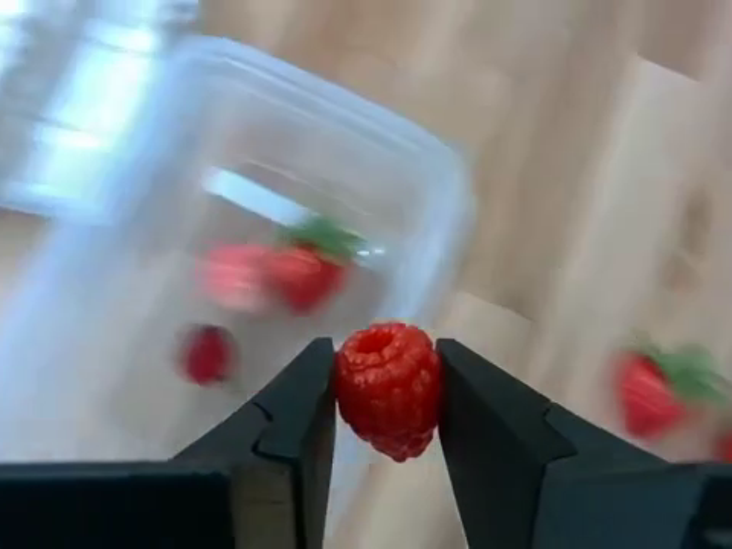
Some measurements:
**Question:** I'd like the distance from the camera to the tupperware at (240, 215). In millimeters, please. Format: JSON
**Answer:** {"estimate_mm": 219}

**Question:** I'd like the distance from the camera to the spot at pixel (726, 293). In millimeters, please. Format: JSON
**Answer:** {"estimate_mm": 234}

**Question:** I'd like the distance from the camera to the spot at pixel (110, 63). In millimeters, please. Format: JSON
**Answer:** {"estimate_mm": 209}

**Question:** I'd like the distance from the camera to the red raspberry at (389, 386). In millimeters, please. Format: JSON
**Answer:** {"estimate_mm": 90}

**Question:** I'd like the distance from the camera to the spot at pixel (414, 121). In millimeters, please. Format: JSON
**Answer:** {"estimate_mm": 234}

